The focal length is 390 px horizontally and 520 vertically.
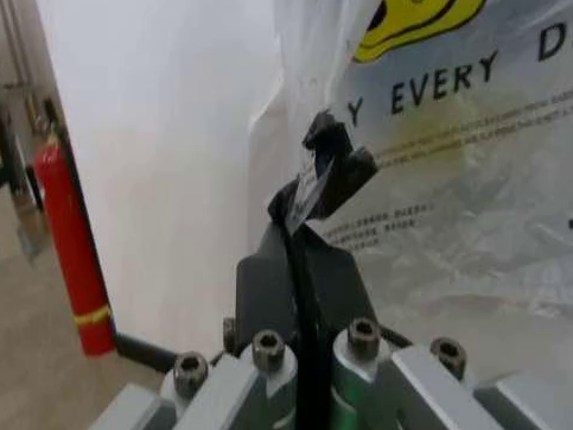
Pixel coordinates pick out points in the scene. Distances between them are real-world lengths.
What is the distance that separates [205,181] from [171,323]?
0.307 m

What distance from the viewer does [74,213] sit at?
3.158 feet

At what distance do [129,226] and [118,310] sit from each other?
0.228 m

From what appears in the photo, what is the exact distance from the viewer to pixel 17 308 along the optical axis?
1.442 meters

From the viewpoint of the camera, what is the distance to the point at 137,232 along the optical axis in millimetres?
836

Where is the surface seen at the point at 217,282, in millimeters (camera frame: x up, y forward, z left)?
(-97, 729, 133)

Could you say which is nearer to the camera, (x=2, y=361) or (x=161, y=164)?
(x=161, y=164)

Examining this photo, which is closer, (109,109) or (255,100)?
(255,100)

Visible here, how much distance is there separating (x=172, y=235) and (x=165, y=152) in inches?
5.11

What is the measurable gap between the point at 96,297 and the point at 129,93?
49.9cm

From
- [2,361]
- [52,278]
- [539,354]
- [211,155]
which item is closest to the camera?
[539,354]

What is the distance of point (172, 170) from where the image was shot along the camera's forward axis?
72.1 cm

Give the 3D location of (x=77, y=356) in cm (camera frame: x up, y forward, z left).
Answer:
(-31.2, 105.8, 61.3)

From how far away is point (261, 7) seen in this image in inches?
21.44

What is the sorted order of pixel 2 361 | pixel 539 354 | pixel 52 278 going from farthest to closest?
pixel 52 278, pixel 2 361, pixel 539 354

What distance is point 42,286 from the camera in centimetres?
159.3

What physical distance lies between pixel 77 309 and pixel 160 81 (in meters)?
0.621

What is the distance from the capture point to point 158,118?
70.9 cm

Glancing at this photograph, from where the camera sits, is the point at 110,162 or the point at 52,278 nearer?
the point at 110,162

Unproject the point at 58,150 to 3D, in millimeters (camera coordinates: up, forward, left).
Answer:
(126, 940, 587)

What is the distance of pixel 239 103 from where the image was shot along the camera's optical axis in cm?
60.3

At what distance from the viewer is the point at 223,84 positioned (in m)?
0.611

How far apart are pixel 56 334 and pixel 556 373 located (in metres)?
1.311
